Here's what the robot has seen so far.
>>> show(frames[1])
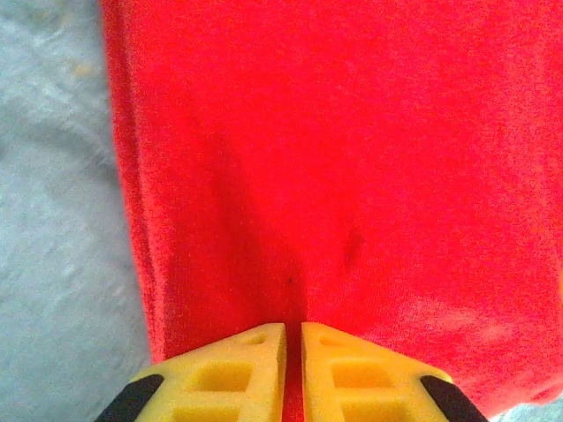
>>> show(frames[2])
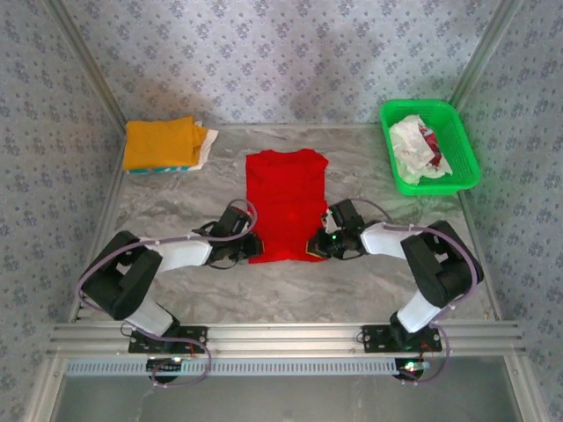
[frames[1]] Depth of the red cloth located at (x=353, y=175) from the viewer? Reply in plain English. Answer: From the lens, the red cloth located at (x=353, y=175) is about 9.0 centimeters away.
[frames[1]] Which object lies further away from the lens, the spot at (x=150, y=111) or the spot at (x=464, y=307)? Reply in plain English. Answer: From the camera's viewpoint, the farther of the spot at (x=150, y=111) and the spot at (x=464, y=307) is the spot at (x=464, y=307).
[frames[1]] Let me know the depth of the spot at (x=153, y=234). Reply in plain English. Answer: The spot at (x=153, y=234) sits 7.4 centimeters from the camera.
